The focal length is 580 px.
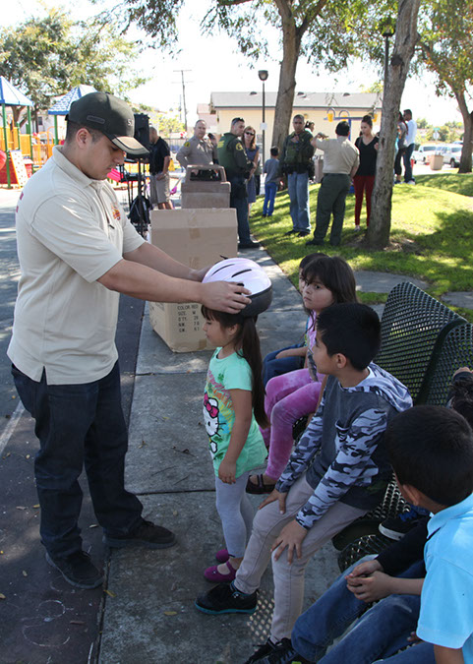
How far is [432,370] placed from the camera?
8.41ft

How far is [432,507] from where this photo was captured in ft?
5.34

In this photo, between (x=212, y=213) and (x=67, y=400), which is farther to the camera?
(x=212, y=213)

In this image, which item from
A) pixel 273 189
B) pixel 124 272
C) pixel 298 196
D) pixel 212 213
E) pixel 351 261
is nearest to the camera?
pixel 124 272

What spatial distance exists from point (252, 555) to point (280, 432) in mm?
857

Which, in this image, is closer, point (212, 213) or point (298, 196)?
point (212, 213)

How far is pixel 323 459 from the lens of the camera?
237 centimetres

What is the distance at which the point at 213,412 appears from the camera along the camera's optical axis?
262 cm

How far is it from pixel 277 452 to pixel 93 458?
988 mm

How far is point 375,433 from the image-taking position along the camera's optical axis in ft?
6.97

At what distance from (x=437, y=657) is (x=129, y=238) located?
223cm

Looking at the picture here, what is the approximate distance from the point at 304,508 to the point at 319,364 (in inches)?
21.9

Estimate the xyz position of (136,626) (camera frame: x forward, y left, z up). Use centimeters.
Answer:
(247, 43, -126)

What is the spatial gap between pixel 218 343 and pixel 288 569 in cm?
96

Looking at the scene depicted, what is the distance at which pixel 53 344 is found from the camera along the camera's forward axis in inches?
96.7

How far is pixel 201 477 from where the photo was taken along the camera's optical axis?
357 centimetres

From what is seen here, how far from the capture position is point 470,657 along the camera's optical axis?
1.44 metres

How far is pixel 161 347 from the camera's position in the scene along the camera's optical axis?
227 inches

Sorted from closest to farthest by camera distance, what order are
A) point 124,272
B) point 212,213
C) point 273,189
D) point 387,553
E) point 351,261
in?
point 387,553
point 124,272
point 212,213
point 351,261
point 273,189

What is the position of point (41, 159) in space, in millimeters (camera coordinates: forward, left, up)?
(28922, 9761, 8627)

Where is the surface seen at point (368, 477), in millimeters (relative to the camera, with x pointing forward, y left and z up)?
(2221, -507, -560)

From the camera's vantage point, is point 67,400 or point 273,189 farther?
point 273,189

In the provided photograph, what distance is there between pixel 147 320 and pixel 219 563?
4291 millimetres
